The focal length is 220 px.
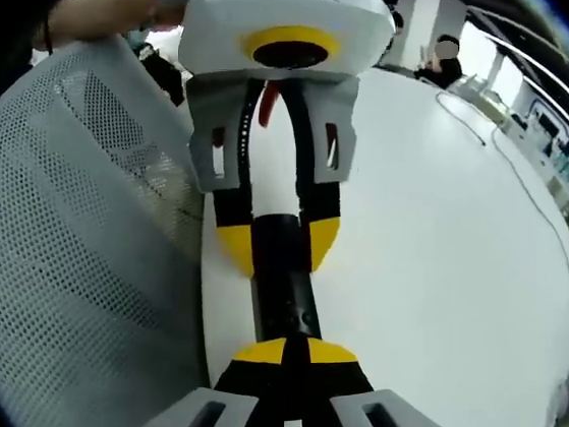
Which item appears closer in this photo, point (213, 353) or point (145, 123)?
point (213, 353)

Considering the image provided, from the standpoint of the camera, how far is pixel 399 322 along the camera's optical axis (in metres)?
0.14

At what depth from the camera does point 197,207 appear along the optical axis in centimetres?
21.9

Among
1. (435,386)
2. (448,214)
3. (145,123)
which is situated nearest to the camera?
(435,386)

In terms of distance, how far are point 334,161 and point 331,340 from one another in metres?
0.12

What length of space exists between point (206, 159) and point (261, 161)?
0.434 ft

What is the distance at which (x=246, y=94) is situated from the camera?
0.314 ft

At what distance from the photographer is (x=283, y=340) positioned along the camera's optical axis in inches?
3.62

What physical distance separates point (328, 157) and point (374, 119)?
0.28 meters

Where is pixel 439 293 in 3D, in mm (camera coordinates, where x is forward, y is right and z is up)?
(147, 140, -69)

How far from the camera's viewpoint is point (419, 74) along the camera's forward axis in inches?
56.30

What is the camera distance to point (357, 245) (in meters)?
0.18

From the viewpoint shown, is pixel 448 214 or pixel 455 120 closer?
pixel 448 214

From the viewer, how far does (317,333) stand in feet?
0.40

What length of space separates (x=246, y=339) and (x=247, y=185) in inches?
4.07

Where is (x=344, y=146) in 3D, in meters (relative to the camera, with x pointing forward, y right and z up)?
(0.115, 0.034, 0.038)

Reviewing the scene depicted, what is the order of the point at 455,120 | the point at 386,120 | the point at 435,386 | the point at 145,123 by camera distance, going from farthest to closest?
the point at 455,120
the point at 386,120
the point at 145,123
the point at 435,386

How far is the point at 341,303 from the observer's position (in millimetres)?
146

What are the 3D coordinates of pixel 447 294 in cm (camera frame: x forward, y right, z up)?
(14.6, 15.1, -7.1)

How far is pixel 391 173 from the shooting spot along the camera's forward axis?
239 millimetres

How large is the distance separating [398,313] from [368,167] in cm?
17.0

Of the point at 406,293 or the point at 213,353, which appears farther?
the point at 406,293

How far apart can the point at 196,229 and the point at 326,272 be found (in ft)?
0.44
